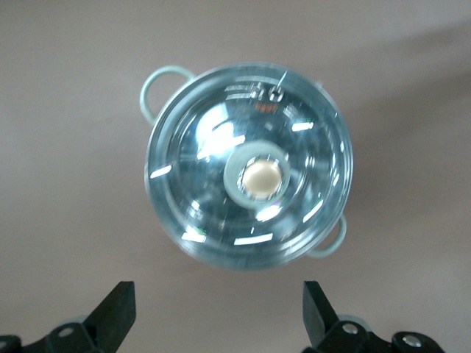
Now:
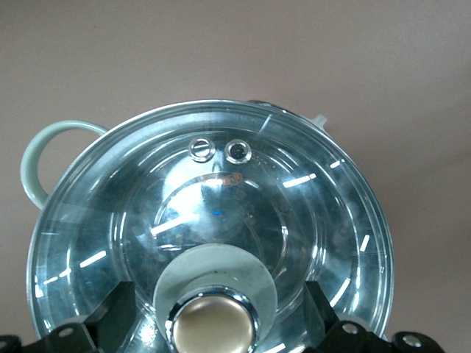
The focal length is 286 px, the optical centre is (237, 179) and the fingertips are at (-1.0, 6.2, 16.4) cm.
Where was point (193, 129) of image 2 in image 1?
[250, 78]
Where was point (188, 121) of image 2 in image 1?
[248, 73]
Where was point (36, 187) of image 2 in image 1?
[146, 110]
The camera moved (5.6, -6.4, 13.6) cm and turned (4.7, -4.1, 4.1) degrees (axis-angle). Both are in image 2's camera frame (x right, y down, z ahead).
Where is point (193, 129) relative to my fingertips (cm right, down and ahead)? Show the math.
Match in image 1: (250, 78)
Lens distortion: small
With the camera's turn undone = (250, 78) rotated by (-4.7, 4.1, -4.1) degrees = (264, 102)
Parallax in x = 264 - 193 = 71 px
Pixels from centre = 264 - 237 = 27 px
Depth = (focal length × move right - pixels from centre × move ahead) / parallax = (286 × 5.6 - 27 × 13.6) / 71 = (1601.6 - 367.2) / 71 = 1234.4 / 71 = 17.4 cm
Right of the camera = (x - centre x) × depth / focal length = (193 - 237) × 17.4 / 286 = -2.7 cm
Down from the camera = (y - centre y) × depth / focal length = (129 - 179) × 17.4 / 286 = -3.0 cm
Offset = (right, down, depth) - fingertips = (-2.7, -3.0, 17.4) - (-1.0, 6.2, 16.4) = (-1.7, -9.2, 1.0) cm
Between the fingers? no
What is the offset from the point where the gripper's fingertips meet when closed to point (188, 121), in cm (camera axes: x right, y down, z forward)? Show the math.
Match in image 1: (248, 73)
Lens distortion: small
With the camera's turn undone = (248, 73) rotated by (-4.7, 4.1, -4.1) degrees = (261, 97)
Parallax in x = 261 - 188 = 73 px
Pixels from centre = 261 - 237 = 24 px
Depth = (focal length × move right - pixels from centre × move ahead) / parallax = (286 × 5.6 - 24 × 13.6) / 73 = (1601.6 - 326.4) / 73 = 1275.2 / 73 = 17.5 cm
Right of the camera = (x - centre x) × depth / focal length = (188 - 237) × 17.5 / 286 = -3.0 cm
Down from the camera = (y - centre y) × depth / focal length = (121 - 179) × 17.5 / 286 = -3.5 cm
Offset = (right, down, depth) - fingertips = (-3.0, -3.5, 17.5) - (-1.0, 6.2, 16.4) = (-2.0, -9.7, 1.1) cm
Between the fingers? no
